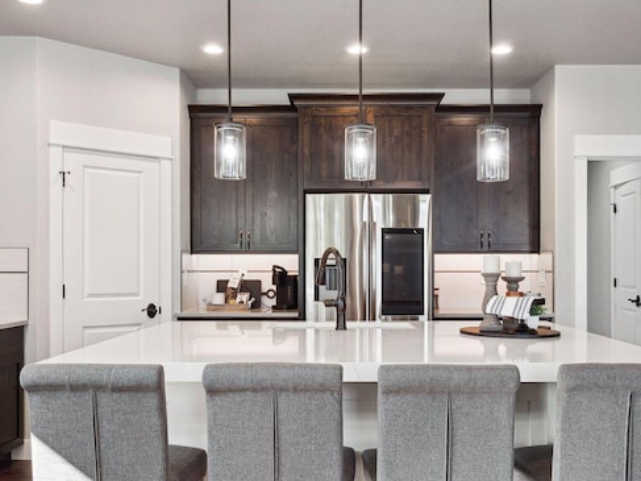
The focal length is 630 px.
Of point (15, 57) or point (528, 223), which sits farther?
point (528, 223)

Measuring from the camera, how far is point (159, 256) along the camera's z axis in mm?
4535

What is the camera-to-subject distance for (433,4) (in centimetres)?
350

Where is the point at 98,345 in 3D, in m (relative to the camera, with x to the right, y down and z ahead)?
(-0.82, 0.39, 2.31)

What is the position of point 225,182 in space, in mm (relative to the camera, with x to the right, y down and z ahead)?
(-750, -458, 4973)

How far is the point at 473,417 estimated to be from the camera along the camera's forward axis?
163 centimetres

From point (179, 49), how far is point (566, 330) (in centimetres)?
303

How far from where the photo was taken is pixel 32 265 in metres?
3.96

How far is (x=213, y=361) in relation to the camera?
6.22ft

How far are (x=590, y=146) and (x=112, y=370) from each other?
396 centimetres

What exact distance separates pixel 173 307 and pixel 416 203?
1954 millimetres

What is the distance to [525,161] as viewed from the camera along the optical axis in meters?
4.92

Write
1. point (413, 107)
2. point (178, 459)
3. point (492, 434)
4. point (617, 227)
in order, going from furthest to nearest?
point (617, 227) > point (413, 107) > point (178, 459) > point (492, 434)

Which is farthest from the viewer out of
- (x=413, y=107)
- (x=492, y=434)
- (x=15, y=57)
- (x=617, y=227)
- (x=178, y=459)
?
(x=617, y=227)

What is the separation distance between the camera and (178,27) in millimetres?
3855

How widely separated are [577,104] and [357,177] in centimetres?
267

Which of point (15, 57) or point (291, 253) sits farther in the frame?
point (291, 253)

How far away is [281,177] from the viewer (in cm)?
498

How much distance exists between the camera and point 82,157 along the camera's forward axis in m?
4.17

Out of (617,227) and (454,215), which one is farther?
(617,227)

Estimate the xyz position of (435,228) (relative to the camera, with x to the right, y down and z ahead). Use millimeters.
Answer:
(898, -92, 4893)

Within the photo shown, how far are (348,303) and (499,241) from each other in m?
1.34

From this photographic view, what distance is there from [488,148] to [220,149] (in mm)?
1157
